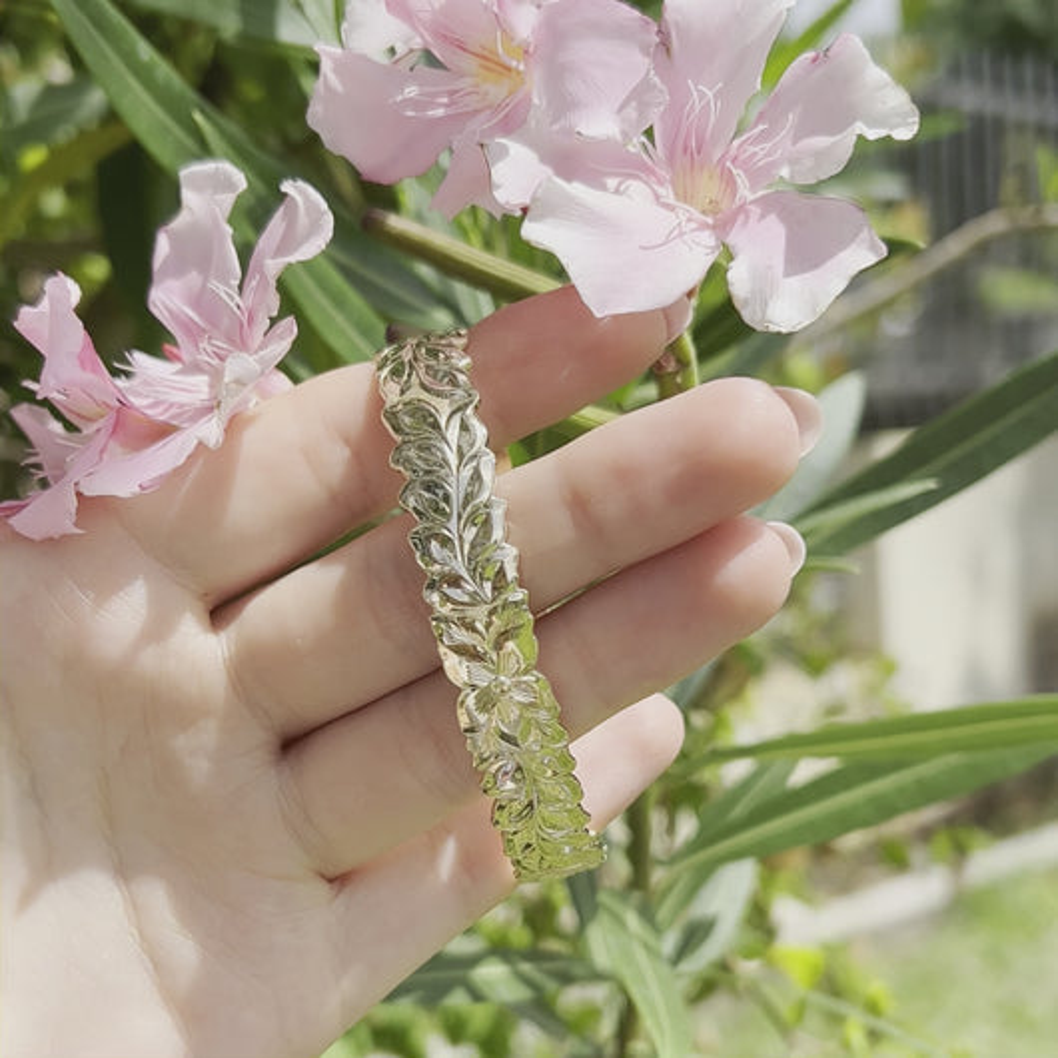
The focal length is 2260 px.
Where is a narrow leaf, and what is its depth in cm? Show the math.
Position in the image: (851, 803)
Edge pixels: (671, 863), (1051, 747)
Size in pixels = sqrt((1051 - 671)^2 + (863 - 747)^2) = 397 px
Real size ≈ 5.7 cm
Depth = focal length * real size / size in pixels = 2260 * 5.7 / 397 = 32.4 cm
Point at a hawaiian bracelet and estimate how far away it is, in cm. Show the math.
Position in the image: (482, 607)
Edge pixels: (410, 340), (553, 875)
Size in pixels = sqrt((553 - 410)^2 + (875 - 340)^2) = 554 px
Real size ≈ 6.5 cm
Depth = focal length * real size / size in pixels = 2260 * 6.5 / 554 = 26.5 cm
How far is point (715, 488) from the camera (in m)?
0.256
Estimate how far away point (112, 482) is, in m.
0.259
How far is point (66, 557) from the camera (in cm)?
28.0
